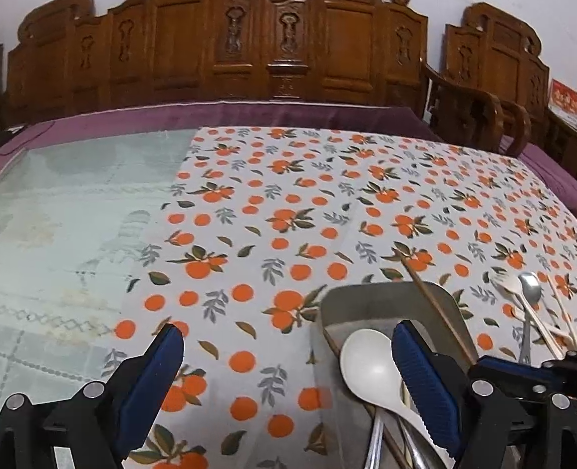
The point at x=518, y=350 and the point at x=541, y=267 differ in depth, and the closer of them is the point at x=518, y=350.
Relative to the camera, the point at x=256, y=53 sits at a depth of 42.6 in.
From the lens, the point at x=270, y=322 is about 10.7 in away.
